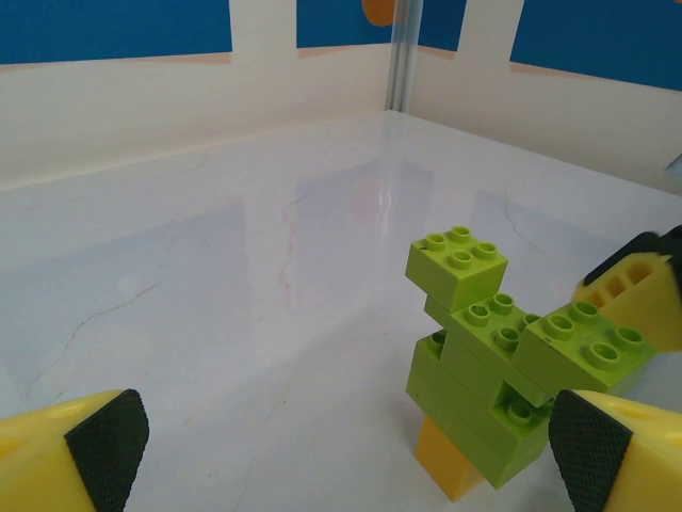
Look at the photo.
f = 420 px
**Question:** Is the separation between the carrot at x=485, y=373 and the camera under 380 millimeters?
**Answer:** yes

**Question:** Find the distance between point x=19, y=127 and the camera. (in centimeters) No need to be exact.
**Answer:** Roughly 50 centimeters from the viewpoint.

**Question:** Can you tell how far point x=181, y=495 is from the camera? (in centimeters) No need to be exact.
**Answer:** Maybe 21 centimeters.

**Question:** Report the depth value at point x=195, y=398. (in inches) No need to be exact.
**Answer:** The camera is 10 inches from point x=195, y=398.

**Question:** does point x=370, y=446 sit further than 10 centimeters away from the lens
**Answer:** yes

